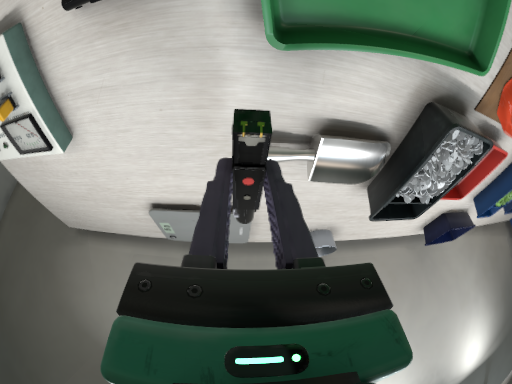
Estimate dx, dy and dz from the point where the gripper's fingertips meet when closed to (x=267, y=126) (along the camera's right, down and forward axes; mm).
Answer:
(13, -20, -45)

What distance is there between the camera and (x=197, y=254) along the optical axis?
3.09 inches

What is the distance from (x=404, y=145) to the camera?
0.863 ft

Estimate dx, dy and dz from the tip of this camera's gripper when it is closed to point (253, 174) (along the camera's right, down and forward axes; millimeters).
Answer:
(5, 7, -21)

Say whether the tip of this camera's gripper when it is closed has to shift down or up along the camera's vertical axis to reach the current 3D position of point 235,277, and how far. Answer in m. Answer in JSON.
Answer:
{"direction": "down", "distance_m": 0.043}

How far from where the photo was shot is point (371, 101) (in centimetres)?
22.3

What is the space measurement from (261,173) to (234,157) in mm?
22

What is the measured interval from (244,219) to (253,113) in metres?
0.112

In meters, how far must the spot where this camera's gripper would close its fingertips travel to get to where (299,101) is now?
0.120

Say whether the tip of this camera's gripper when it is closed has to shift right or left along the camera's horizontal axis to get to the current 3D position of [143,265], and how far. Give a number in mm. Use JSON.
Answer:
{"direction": "left", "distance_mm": 29}

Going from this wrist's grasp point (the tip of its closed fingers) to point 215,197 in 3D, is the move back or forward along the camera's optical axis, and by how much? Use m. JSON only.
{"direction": "back", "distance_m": 0.055}

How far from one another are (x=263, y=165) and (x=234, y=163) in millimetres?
19

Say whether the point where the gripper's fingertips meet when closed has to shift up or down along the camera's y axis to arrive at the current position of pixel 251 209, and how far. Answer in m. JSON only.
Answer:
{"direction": "down", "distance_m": 0.034}

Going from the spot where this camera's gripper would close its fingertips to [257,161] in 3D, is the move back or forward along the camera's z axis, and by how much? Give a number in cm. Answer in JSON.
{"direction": "back", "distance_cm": 2.7}

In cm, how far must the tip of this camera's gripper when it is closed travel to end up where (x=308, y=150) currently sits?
13.1

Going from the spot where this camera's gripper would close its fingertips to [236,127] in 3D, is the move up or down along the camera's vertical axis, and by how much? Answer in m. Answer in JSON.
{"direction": "up", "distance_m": 0.018}

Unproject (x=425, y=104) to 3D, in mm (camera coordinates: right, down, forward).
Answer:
(229, -118, 213)

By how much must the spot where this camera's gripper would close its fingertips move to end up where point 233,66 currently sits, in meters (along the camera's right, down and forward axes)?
(-0.016, -0.108, 0.025)

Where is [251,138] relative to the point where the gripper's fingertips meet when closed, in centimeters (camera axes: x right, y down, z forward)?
(0.4, -1.3, -4.4)

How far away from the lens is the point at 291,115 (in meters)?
0.247
